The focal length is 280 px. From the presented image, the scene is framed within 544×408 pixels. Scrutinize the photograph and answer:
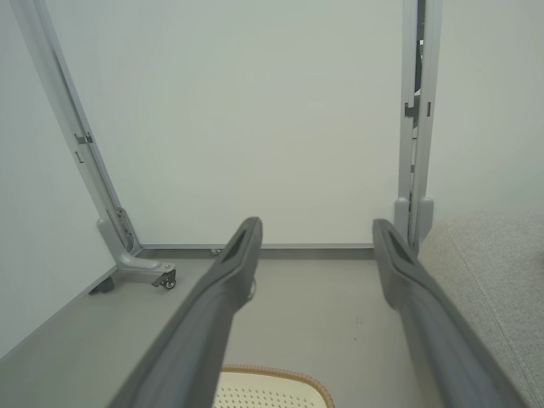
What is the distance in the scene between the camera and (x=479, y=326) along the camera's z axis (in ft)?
0.923

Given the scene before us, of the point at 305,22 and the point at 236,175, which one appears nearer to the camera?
the point at 305,22

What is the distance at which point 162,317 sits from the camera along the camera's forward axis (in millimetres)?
844

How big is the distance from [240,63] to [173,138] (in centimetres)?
31.0

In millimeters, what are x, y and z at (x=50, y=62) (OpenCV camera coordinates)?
(-590, -378, 785)

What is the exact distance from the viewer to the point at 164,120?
0.863 meters

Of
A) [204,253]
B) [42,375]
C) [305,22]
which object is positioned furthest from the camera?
[204,253]

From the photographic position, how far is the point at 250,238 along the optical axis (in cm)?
10.1

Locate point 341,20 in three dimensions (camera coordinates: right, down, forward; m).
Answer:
(0.163, -0.433, 0.632)

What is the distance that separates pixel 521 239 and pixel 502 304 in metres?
0.120

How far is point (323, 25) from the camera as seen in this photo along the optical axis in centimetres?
64.7

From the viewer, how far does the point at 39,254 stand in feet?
2.526

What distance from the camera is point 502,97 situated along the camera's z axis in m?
0.591

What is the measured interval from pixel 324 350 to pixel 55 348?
2.459 ft

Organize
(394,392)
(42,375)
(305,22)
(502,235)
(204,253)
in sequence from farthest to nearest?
1. (204,253)
2. (42,375)
3. (305,22)
4. (394,392)
5. (502,235)

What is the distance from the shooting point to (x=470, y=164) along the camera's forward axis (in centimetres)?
67.2

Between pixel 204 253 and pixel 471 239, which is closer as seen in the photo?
pixel 471 239

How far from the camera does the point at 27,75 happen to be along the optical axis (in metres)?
0.732

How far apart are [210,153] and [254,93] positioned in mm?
227

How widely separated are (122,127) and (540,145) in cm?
117.3

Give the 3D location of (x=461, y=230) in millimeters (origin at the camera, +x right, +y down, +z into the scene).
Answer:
(306, 43, 414)

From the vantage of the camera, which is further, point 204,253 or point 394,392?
point 204,253

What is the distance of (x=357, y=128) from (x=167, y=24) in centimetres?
56.5
